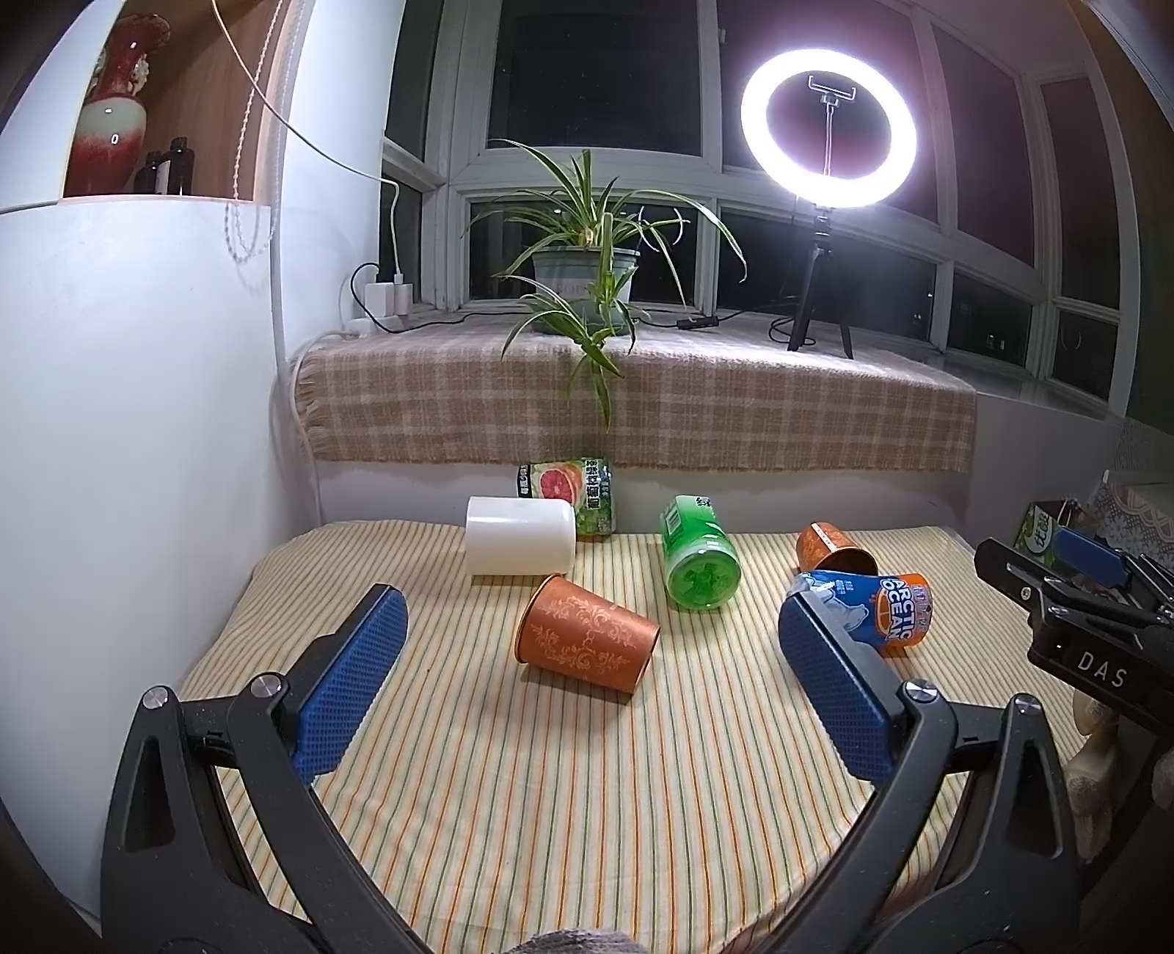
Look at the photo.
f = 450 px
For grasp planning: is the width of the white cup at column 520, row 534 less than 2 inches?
Nope.

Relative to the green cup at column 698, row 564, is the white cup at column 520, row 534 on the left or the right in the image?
Left.

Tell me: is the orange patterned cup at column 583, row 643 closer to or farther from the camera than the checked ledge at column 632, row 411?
Closer.

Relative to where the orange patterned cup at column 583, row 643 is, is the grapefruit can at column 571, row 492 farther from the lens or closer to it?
Farther.

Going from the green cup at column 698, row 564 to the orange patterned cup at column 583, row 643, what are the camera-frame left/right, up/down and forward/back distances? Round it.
4 inches to the left, 1 inch down, 3 inches back.

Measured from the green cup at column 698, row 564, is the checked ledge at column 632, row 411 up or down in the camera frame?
Up.

